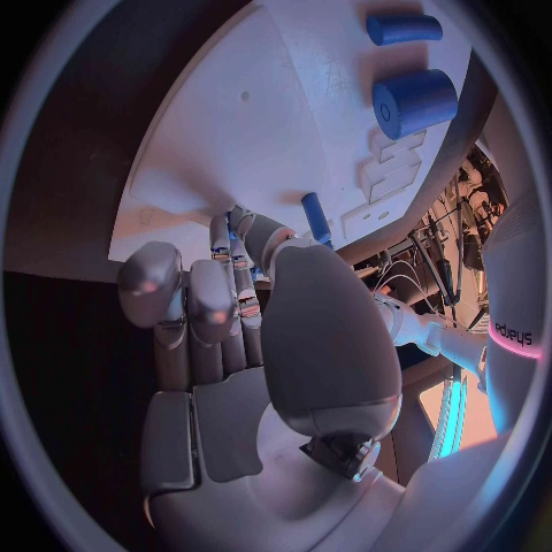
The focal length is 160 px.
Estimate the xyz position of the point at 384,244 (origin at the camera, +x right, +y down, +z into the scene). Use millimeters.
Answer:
(448, -99, 521)

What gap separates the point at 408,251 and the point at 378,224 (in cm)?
157.5

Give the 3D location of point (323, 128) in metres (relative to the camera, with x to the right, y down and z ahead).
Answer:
(0.037, -0.085, 0.089)

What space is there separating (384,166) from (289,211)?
4.35 inches

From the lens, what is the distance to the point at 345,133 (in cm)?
9.5

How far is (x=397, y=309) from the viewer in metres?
0.34

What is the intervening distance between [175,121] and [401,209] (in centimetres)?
38.3

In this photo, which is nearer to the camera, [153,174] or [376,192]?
[153,174]

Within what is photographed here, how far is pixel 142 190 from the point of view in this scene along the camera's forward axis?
0.08 meters

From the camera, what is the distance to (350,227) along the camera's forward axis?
247 mm

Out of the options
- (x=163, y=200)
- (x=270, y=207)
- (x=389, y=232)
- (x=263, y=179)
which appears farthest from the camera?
(x=389, y=232)

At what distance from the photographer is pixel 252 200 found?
0.14m

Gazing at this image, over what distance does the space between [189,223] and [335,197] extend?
0.544 feet

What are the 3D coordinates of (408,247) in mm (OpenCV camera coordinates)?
(1366, -220, 1191)

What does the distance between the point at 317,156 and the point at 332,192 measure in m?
0.06

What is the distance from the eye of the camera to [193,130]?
0.07m

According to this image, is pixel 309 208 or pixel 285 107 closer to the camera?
pixel 285 107

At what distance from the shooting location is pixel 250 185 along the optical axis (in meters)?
0.12

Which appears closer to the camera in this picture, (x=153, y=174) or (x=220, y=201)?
(x=153, y=174)

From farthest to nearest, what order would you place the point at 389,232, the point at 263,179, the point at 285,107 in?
the point at 389,232, the point at 263,179, the point at 285,107

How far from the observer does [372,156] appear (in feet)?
0.39

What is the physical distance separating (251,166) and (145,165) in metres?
0.07

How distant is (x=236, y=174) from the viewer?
10.6cm
